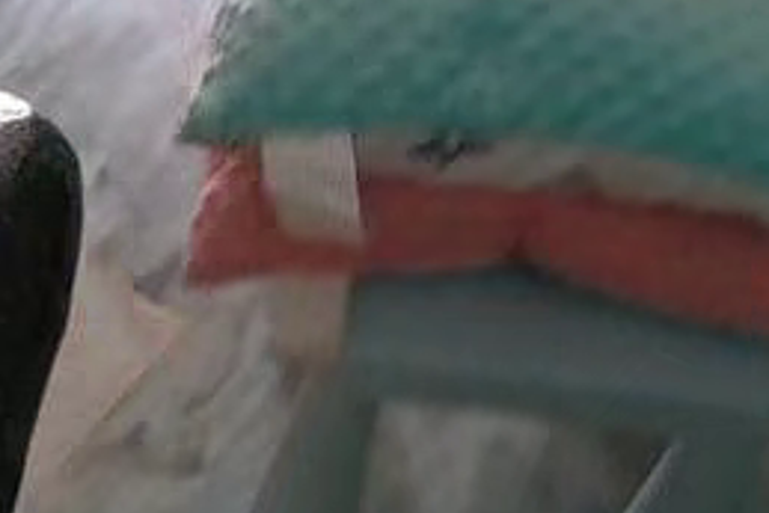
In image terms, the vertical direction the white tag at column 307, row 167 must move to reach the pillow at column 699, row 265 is down.
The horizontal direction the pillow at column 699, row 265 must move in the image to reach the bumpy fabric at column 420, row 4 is left.
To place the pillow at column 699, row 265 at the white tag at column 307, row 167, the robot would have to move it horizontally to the left in the image.
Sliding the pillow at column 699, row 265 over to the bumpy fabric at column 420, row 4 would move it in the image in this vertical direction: up.
